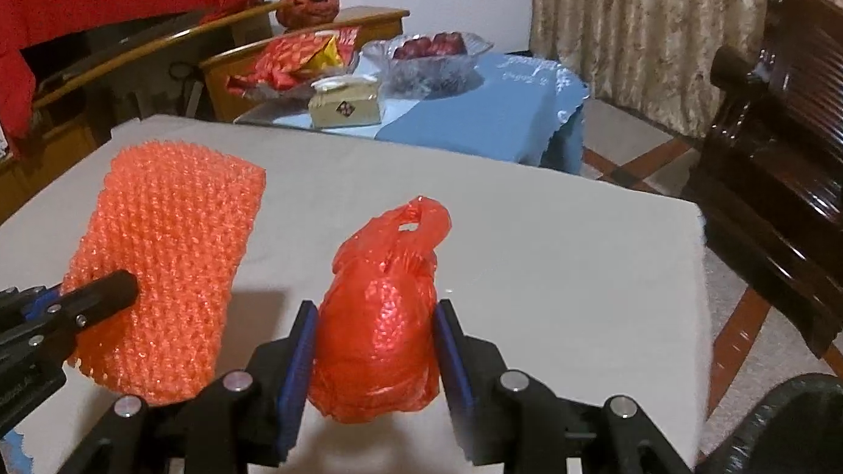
The physical width of the red plastic bag at x=375, y=364 comes out to 1.4 in.
In camera coordinates, the red plastic bag at x=375, y=364 has a depth of 4.0 in.
